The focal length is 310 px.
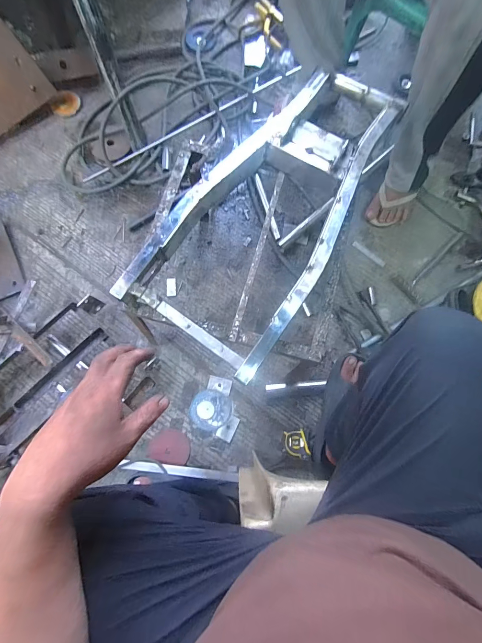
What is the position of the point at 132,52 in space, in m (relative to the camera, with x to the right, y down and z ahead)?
(-0.352, -0.877, 1.023)

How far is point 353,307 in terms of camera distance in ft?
2.81

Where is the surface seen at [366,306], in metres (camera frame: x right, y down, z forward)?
(0.341, -0.040, 0.853)

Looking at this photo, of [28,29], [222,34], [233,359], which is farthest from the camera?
[222,34]

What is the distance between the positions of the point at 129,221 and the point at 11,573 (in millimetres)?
853

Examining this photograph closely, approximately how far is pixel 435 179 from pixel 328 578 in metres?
1.08

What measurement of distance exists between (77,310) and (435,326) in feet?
2.58

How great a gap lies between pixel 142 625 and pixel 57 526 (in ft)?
0.54

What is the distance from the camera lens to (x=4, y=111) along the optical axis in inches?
35.58

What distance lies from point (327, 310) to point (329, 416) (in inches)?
10.55

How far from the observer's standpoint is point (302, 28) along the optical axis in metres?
0.79

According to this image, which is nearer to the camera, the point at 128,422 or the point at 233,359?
the point at 128,422

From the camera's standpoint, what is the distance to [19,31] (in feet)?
2.90

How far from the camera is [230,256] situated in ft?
2.96

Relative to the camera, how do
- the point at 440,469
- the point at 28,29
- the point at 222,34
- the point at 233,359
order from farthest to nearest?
the point at 222,34, the point at 28,29, the point at 233,359, the point at 440,469

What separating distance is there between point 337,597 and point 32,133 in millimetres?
1308

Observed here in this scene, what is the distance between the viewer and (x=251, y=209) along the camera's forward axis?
3.054 ft

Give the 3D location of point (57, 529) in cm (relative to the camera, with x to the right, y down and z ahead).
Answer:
(-14.8, 16.7, 25.3)

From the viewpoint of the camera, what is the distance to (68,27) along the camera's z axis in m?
0.95

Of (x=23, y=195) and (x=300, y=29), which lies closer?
(x=300, y=29)

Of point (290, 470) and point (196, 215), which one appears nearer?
point (196, 215)

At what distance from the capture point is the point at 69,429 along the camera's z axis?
0.876ft

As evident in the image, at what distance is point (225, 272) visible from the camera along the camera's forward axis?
891 mm
